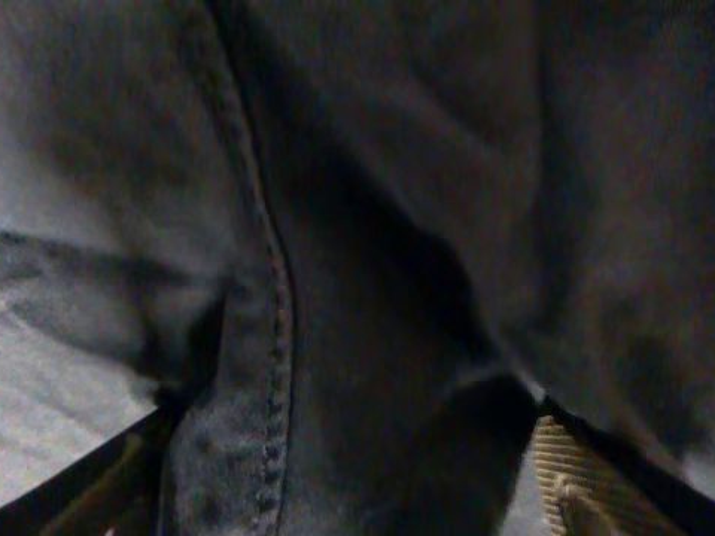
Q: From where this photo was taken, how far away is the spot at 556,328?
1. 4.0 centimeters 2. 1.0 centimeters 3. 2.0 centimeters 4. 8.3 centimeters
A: 4.
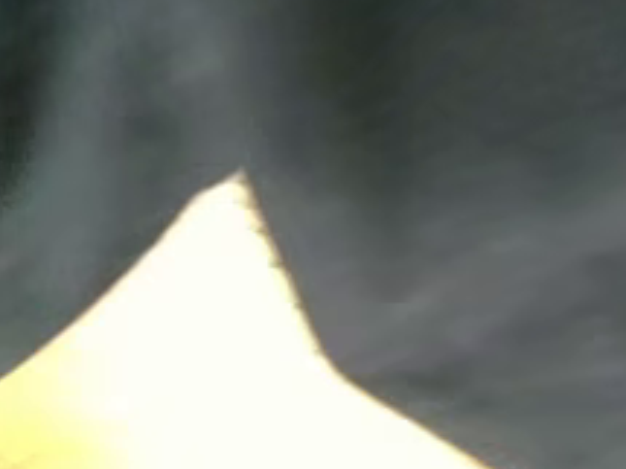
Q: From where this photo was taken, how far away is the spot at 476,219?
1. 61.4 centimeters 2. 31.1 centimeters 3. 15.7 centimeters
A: 3.
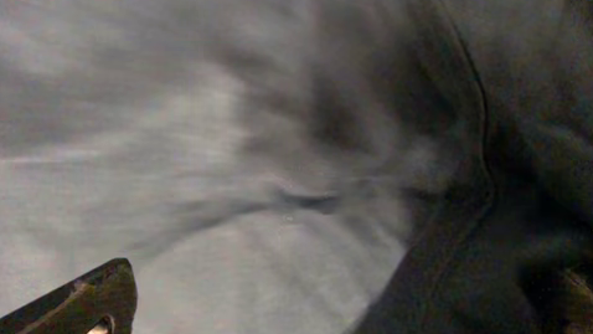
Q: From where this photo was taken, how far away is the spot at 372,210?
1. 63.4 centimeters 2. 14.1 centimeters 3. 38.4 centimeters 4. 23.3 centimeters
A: 2.
